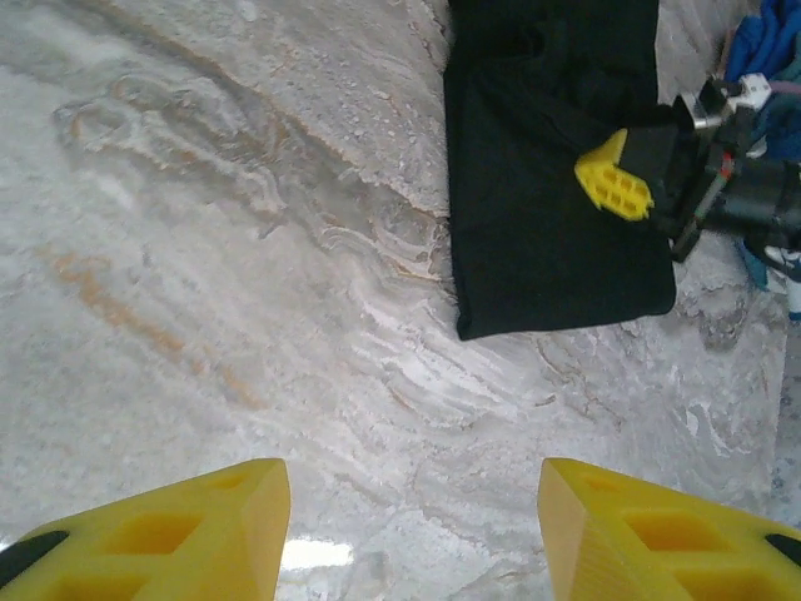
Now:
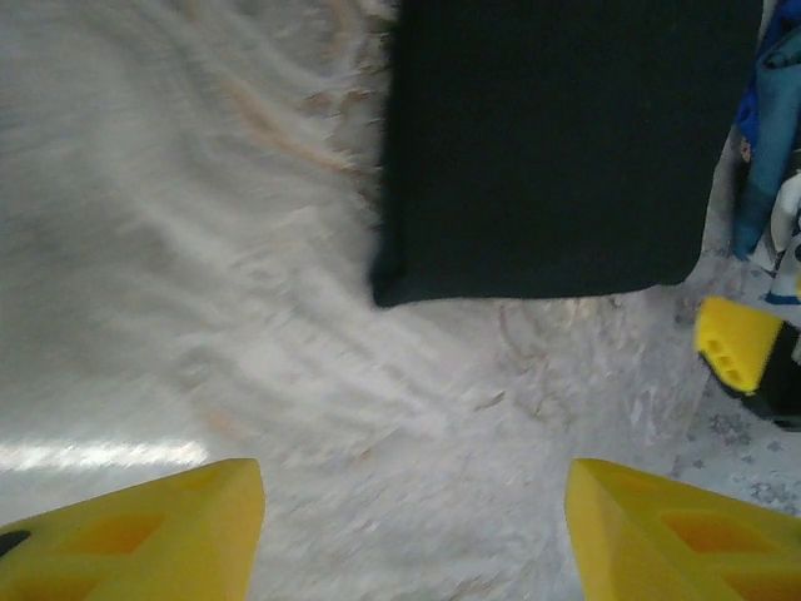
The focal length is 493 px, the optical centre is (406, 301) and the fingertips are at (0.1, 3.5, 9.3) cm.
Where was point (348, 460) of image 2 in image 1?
[461, 428]
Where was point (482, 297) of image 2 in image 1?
[517, 332]
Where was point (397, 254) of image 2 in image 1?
[467, 314]
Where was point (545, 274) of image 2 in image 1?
[555, 317]
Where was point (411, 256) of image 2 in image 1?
[473, 314]
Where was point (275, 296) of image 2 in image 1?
[416, 339]
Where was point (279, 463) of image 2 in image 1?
[427, 424]
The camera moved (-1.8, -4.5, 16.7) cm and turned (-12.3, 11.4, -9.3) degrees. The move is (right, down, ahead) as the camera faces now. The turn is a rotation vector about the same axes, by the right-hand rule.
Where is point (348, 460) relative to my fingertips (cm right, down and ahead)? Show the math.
Match in image 1: (461, 428)
Lens distortion: small
Corrected for the turn = (461, 428) rotated by (12.3, -11.4, 9.3) degrees = (350, 319)
Disparity in y = 319 - 460 = -141 px
Pixels from centre = 319 - 301 = 18 px
Depth = (focal length * move down - pixels from centre * move ahead) / disparity = (493 * (-4.5) - 18 * 16.7) / (-141) = (-2218.5 - 300.6) / (-141) = -2519.1 / (-141) = 17.9 cm
Right of the camera = (x - centre x) * depth / focal length = (348 - 406) * 17.9 / 493 = -2.1 cm
Down from the camera = (y - centre y) * depth / focal length = (460 - 301) * 17.9 / 493 = 5.8 cm
From the fingertips = (right, down, depth) - fingertips = (-2.1, 5.8, 17.9) - (0.1, 3.5, 9.3) = (-2.2, 2.3, 8.6) cm
Between the fingers? no
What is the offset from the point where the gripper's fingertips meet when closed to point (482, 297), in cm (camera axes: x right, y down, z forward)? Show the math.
Match in image 1: (517, 332)
Lens distortion: small
Corrected for the turn = (517, 332) rotated by (12.3, -11.4, 9.3) degrees = (420, 236)
Disparity in x = 420 - 482 = -62 px
Pixels from centre = 420 - 406 = 14 px
Depth = (focal length * move right - pixels from centre * move ahead) / disparity = (493 * (-1.8) - 14 * 16.7) / (-62) = (-887.4 - 233.8) / (-62) = -1121.2 / (-62) = 18.1 cm
Right of the camera = (x - centre x) * depth / focal length = (482 - 406) * 18.1 / 493 = 2.8 cm
Down from the camera = (y - centre y) * depth / focal length = (297 - 301) * 18.1 / 493 = -0.1 cm
From the fingertips = (right, down, depth) - fingertips = (2.8, -0.1, 18.1) - (0.1, 3.5, 9.3) = (2.7, -3.6, 8.8) cm
Between the fingers? no
